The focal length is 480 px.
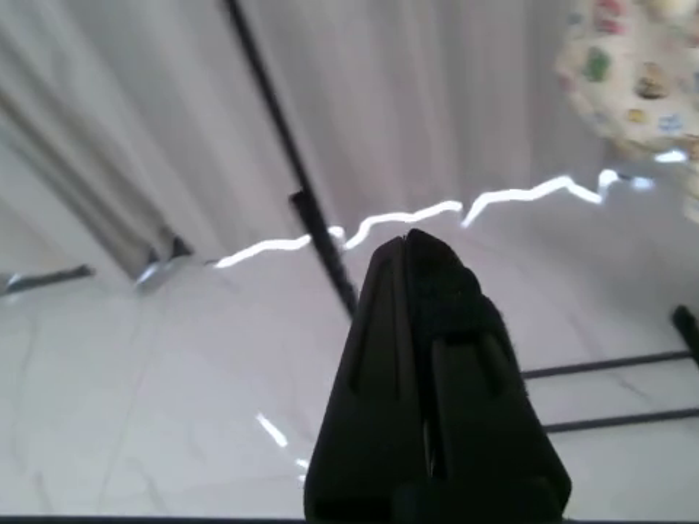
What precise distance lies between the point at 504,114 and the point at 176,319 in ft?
4.090

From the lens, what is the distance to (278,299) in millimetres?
1573

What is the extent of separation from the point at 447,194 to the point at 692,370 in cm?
85.8

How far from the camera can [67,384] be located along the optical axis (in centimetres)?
155.0

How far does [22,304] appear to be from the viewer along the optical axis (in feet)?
6.186

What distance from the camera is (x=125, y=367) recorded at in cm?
153.6

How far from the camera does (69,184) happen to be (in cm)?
150.4

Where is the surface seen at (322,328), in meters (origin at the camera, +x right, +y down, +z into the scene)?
(-0.082, 0.203, 1.451)

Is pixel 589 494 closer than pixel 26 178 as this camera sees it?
Yes

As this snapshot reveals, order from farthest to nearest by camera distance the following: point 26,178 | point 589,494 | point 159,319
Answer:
1. point 159,319
2. point 26,178
3. point 589,494

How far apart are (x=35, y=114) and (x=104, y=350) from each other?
76.4 centimetres

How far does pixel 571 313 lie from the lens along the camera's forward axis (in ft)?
4.117

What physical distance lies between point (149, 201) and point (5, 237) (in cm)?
57.5

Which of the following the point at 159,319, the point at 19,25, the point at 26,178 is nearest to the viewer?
the point at 19,25

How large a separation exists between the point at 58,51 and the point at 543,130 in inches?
53.15

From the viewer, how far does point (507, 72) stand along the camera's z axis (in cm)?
129.6

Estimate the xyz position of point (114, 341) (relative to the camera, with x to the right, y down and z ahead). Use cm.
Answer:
(-79.9, 27.0, 162.9)

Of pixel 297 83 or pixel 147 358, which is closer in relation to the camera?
pixel 297 83

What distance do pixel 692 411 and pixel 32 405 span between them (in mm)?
1844

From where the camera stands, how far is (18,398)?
156.5 cm

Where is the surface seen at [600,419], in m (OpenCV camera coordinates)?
(0.571, 0.359, 1.048)

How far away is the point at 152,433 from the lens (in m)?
1.346

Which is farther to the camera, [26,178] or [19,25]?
[26,178]
